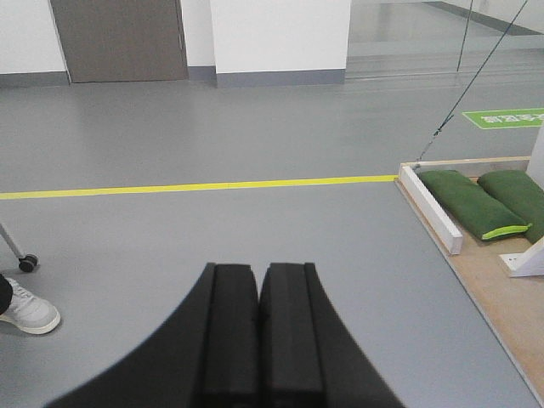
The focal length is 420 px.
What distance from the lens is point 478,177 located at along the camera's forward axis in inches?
71.80

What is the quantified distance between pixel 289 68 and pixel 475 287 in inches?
84.57

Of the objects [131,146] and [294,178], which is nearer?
[294,178]

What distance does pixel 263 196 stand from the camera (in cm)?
180.8

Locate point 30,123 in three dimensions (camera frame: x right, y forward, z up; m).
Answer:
(-1.433, 2.634, 0.385)

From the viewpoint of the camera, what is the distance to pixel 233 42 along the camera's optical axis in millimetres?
2951

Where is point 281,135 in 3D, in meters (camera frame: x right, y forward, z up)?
(0.115, 2.355, 0.281)

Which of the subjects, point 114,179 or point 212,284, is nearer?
point 212,284

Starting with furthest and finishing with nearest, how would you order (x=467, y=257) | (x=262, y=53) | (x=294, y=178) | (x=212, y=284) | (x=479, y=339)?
(x=262, y=53), (x=294, y=178), (x=467, y=257), (x=479, y=339), (x=212, y=284)

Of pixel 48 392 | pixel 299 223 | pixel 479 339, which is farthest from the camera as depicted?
pixel 299 223

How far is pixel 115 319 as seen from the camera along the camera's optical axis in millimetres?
1258

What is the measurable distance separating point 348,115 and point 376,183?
81.1cm

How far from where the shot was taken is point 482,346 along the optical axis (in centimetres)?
113.4

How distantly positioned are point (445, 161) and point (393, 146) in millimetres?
372

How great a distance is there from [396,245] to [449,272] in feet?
0.636

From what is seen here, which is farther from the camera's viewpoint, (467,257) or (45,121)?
(45,121)

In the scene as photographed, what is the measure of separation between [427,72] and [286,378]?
348.1 cm

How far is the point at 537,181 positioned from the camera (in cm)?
174.1

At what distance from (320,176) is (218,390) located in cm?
188.5

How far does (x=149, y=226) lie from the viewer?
65.14 inches

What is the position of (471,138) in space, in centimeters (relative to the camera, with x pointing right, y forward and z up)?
(112.4, 226.7, 25.5)

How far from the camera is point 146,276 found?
141.0cm

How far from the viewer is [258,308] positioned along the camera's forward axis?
0.387 ft
